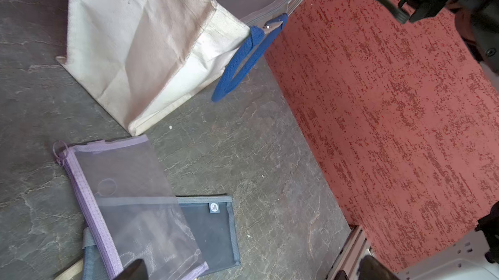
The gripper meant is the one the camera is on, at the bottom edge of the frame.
### How much lateral travel brings the tool tip in line with the bag located at <134, 217>, in centimeters? A rough figure will do.
17 centimetres left

### how far forward along the gripper's axis is the bag located at <134, 217> relative to the finger tips
Measure in centimeters. A rough figure will do.
16 centimetres

